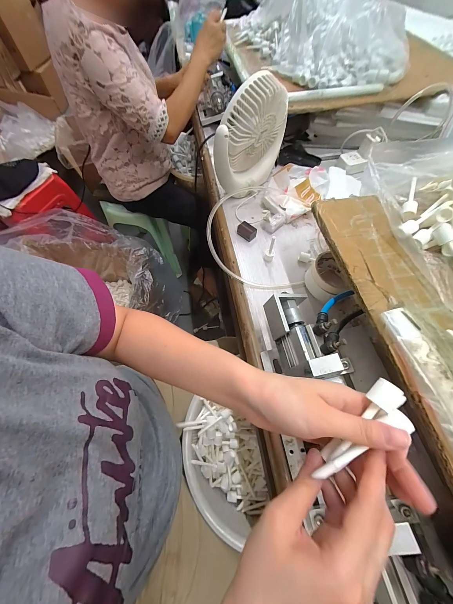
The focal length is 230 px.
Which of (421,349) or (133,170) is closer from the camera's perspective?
(421,349)

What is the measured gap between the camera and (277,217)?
51.0 centimetres

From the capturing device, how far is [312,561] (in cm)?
13.9

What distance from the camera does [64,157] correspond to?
1.138 meters

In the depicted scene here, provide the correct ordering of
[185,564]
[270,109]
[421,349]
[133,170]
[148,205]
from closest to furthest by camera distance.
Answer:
[421,349] → [185,564] → [270,109] → [133,170] → [148,205]

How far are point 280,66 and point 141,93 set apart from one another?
0.378 metres

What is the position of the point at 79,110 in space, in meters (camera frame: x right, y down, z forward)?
(-0.398, -0.519, 0.619)

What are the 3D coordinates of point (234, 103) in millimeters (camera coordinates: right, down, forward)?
(15, -359, 412)

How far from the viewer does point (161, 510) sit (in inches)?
12.70

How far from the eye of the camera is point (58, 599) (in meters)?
0.139

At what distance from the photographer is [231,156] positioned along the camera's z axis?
47.5 centimetres

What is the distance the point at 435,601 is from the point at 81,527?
28.8 cm

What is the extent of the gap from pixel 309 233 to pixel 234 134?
25.5cm

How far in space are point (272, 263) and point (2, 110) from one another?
6.806 feet

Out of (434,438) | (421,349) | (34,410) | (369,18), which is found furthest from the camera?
(369,18)

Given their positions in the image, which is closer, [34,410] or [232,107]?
[34,410]

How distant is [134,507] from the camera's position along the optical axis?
21.5 cm

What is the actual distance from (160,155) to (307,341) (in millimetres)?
813

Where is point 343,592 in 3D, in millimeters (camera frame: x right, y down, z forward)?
(65, 162, 127)

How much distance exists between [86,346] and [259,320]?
27.5cm

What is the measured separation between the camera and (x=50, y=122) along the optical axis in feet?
4.730

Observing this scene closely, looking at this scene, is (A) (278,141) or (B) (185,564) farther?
(A) (278,141)

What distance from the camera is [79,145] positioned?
43.70 inches
